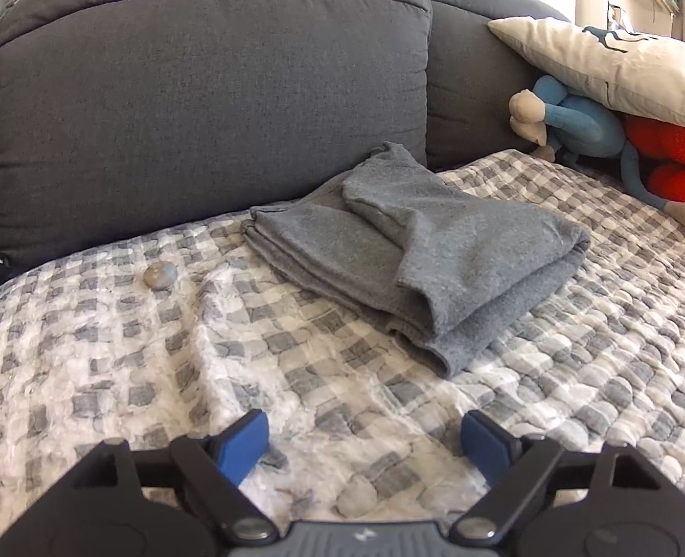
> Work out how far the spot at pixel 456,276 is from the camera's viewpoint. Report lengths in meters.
0.195 meters
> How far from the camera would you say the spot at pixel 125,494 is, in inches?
2.4 inches
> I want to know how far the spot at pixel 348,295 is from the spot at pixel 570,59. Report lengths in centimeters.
50.5 centimeters
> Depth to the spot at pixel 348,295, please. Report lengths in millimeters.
228 millimeters
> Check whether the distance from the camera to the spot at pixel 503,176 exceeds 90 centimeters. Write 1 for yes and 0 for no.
0
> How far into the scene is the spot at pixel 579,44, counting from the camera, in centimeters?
40.5 centimeters
